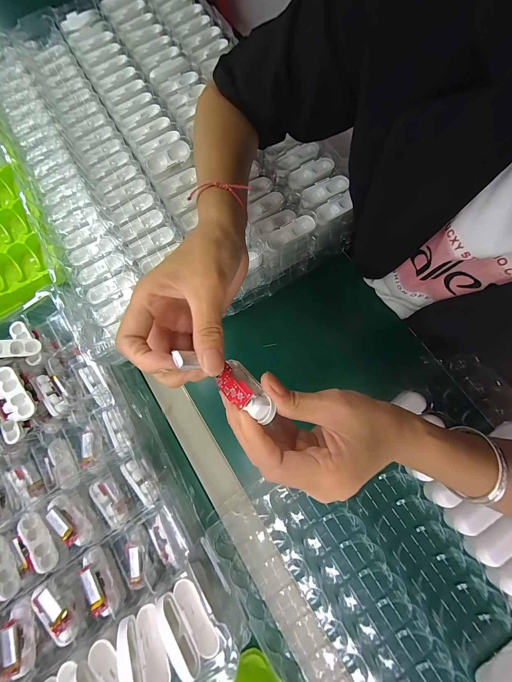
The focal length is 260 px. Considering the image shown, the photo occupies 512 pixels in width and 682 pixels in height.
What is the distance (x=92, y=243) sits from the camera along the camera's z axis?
331 millimetres

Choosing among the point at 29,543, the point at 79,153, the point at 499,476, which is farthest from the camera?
the point at 79,153

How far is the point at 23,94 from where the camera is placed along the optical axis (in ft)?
1.239

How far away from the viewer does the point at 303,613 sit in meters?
0.322

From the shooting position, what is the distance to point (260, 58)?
214 mm

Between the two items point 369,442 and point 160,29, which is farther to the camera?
point 160,29

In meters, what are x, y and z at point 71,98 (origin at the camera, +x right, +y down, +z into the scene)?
(-0.304, -0.403, 0.378)

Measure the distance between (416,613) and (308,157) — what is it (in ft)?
1.781

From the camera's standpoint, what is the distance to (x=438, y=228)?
0.689 feet

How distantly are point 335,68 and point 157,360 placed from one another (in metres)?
0.247

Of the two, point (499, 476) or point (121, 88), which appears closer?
point (499, 476)

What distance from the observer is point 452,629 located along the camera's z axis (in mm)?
320

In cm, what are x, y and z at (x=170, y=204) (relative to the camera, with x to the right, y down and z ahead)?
(-12.0, -19.2, 33.8)

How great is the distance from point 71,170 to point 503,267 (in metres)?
0.521

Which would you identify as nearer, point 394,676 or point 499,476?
point 499,476

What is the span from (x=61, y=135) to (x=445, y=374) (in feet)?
2.143

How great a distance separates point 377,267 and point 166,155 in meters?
0.316

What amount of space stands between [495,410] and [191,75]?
2.084ft

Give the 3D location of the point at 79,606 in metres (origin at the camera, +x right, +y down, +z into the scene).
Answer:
(-0.195, 0.283, 0.301)

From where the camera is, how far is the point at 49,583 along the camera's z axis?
0.289m

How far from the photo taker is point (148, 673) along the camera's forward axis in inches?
10.67

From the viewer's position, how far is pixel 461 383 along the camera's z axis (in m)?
0.360

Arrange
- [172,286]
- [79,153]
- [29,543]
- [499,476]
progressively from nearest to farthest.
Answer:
[172,286], [499,476], [29,543], [79,153]
